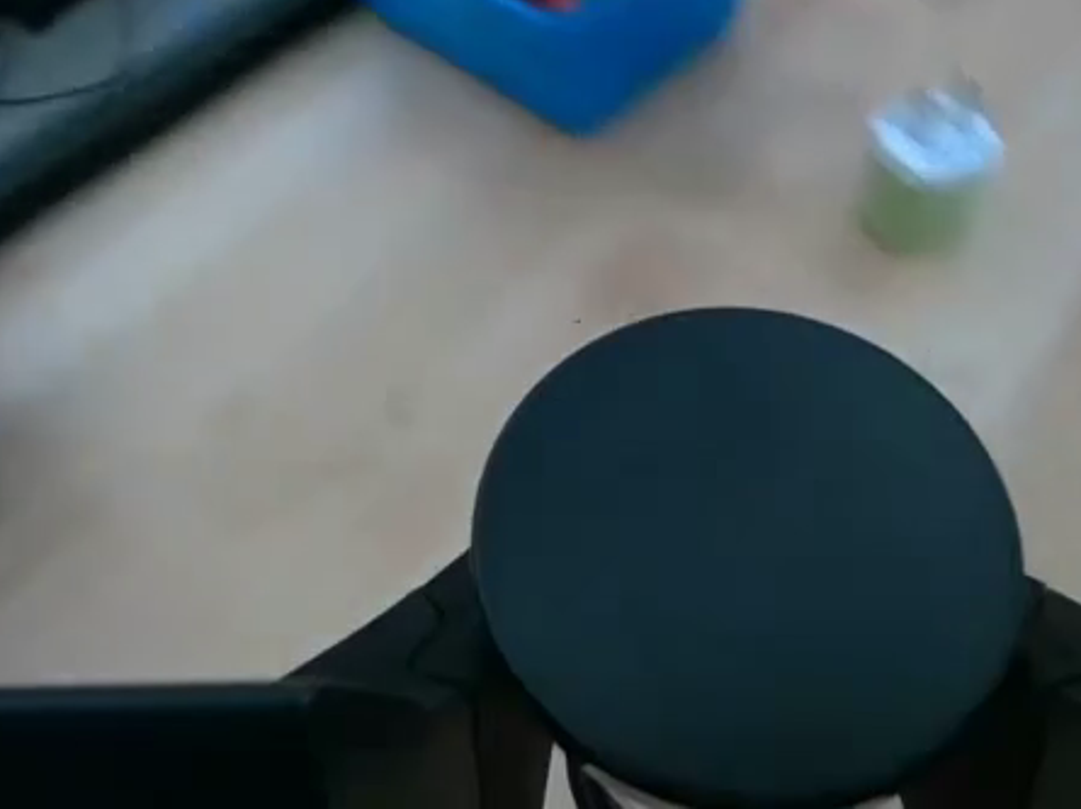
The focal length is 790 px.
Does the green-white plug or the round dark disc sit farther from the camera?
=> green-white plug
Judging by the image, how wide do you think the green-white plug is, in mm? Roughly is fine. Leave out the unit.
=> 34
